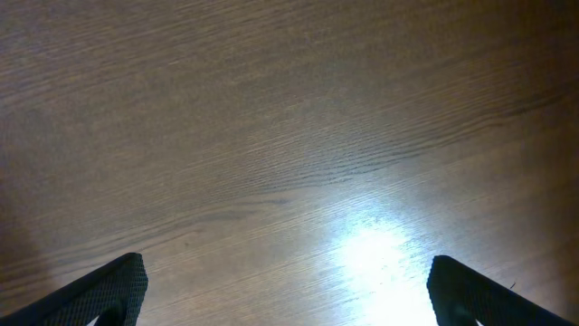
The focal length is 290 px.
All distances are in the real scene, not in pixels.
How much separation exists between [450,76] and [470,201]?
6.18 inches

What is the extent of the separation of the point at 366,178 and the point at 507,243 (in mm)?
228

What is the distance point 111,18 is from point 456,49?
0.350 m

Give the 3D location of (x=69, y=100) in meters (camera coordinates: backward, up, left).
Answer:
(-0.273, 0.058, 0.204)

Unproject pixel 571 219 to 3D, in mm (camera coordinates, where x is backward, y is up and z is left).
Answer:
(-395, -78, -386)

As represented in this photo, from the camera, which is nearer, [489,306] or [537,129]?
[489,306]

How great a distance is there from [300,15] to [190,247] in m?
0.268

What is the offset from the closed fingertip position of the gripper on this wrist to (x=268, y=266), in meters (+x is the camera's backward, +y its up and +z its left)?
(-0.246, -0.087, 0.021)

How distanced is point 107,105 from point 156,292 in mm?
208

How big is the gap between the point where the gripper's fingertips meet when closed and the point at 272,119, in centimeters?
22.5

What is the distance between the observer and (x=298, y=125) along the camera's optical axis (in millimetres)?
311

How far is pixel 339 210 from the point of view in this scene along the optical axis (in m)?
0.339

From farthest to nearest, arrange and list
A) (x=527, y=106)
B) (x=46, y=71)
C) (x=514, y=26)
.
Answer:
(x=527, y=106) > (x=514, y=26) > (x=46, y=71)

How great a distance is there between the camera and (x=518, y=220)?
38.2 cm

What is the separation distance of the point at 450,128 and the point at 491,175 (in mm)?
87

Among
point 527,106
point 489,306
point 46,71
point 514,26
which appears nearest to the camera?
point 489,306

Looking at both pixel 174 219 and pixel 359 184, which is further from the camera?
pixel 359 184

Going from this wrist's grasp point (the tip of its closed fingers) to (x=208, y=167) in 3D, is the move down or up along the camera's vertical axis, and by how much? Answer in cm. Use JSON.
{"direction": "up", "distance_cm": 3.0}

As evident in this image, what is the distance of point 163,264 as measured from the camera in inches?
12.62

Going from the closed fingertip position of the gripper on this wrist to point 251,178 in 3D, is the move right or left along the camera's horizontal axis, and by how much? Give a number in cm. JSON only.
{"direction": "left", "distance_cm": 3.8}

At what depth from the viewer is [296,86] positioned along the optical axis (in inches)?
11.88

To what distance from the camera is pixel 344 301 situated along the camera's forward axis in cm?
36.8

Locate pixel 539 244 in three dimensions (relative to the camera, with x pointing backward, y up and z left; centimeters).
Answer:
(-39.6, -11.2, -34.5)

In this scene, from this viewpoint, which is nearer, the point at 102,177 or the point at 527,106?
the point at 102,177

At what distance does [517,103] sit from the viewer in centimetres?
34.5

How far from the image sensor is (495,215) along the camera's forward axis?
0.375 metres

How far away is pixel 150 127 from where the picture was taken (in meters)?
0.288
